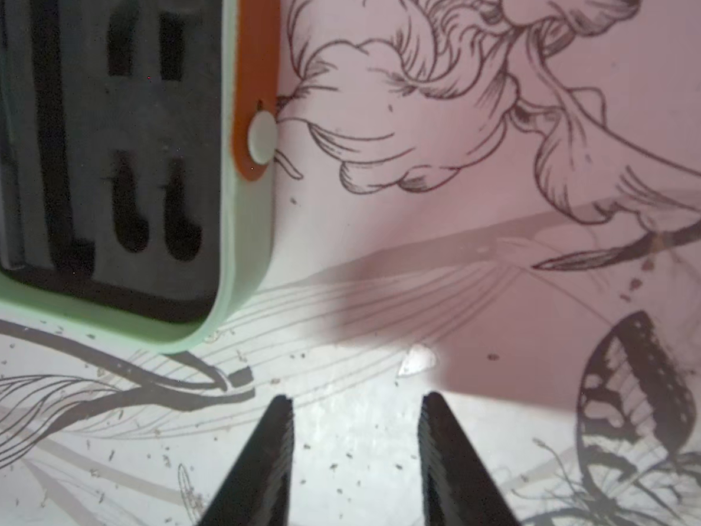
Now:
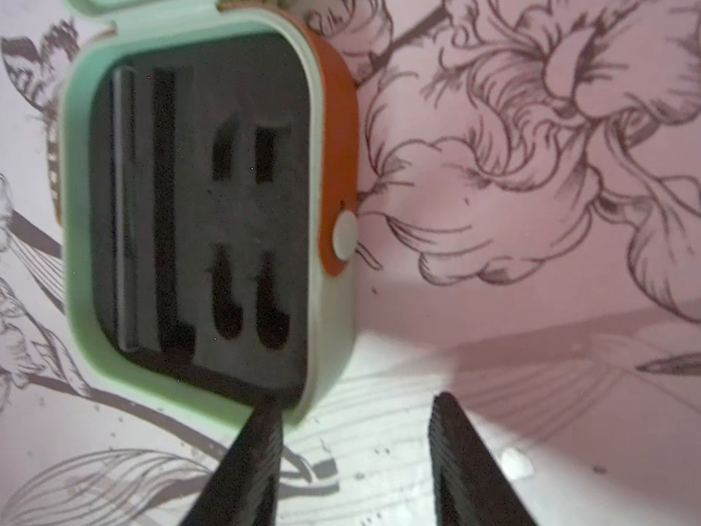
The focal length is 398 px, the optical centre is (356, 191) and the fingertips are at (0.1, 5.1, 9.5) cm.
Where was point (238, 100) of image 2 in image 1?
out of view
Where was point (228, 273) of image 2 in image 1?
[131, 181]
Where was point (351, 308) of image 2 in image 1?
[269, 219]
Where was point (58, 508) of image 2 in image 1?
out of view
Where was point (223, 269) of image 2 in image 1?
[125, 177]
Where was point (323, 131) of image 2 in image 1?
[237, 23]
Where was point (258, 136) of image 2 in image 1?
[163, 24]
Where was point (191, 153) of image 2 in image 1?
[81, 42]
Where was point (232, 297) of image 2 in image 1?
[137, 208]
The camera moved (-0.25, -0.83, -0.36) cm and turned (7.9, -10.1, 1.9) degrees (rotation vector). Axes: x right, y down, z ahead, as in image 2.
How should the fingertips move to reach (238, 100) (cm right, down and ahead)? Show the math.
In image 1: out of view, so can't triangulate
Depth: about 11.3 cm
Right of the camera: about -3.3 cm
Down from the camera: about -2.4 cm
From the fingertips = (right, down, depth) - fingertips = (-3.3, -2.4, 11.3) - (0.1, 5.1, 9.5) = (-3.4, -7.5, 1.8) cm
Would closing now pinch that exact spot? no
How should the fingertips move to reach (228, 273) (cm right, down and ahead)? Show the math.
In image 1: (131, 181)
Lens distortion: small, but non-square pixels can throw off triangulation
Depth: about 12.1 cm
Right of the camera: about -3.9 cm
Down from the camera: about 2.3 cm
From the fingertips = (right, down, depth) - fingertips = (-3.9, 2.3, 12.1) - (0.1, 5.1, 9.5) = (-4.0, -2.8, 2.6) cm
Would closing now pinch that exact spot? no
